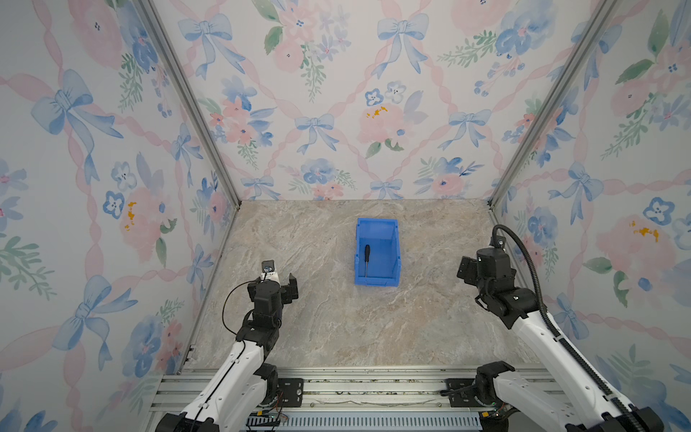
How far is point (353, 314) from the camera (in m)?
0.91
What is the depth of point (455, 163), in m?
1.11
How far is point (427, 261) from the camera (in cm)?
103.3
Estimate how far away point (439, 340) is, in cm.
85.4
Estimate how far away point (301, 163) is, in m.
1.10
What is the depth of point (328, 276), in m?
0.99
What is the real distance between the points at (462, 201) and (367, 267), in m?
0.57
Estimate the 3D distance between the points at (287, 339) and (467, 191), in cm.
96.9
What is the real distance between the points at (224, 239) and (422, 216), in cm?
86.5
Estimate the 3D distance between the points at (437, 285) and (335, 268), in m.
0.37
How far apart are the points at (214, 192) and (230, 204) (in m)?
0.14
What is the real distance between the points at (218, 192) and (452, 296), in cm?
100.4
